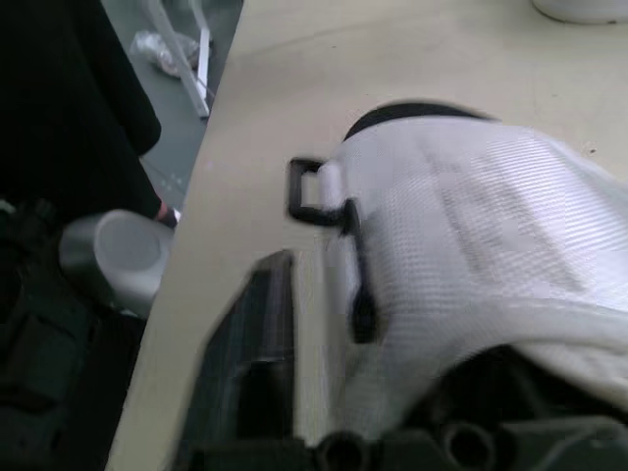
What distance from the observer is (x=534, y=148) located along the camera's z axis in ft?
0.323

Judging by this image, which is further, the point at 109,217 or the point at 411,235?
the point at 109,217

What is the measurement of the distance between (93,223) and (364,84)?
0.270 m

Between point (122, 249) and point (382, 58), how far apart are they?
281mm

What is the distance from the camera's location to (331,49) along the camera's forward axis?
0.826ft

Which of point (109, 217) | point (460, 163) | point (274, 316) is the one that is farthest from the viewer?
point (109, 217)

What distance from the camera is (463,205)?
3.25 inches

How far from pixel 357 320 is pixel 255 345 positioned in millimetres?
20

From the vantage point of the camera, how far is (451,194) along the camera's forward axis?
0.282ft

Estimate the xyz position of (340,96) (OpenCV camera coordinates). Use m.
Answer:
(0.013, -0.080, 0.218)

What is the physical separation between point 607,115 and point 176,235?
0.204 metres

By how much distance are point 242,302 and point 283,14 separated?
0.279m

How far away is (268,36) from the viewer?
27.2 centimetres

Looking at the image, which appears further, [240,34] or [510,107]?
[240,34]

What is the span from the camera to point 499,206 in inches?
3.19

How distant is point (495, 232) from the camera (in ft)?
0.250

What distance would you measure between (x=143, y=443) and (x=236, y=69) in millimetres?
221

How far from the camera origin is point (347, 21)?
10.58 inches

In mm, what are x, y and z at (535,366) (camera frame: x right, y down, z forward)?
(36, 21, 63)

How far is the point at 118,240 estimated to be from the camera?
13.95 inches

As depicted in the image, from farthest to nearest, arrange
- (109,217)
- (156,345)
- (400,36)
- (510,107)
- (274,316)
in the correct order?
(109,217) > (400,36) > (510,107) > (156,345) > (274,316)

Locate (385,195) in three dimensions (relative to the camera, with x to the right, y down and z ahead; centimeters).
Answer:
(1.6, -1.0, 9.3)
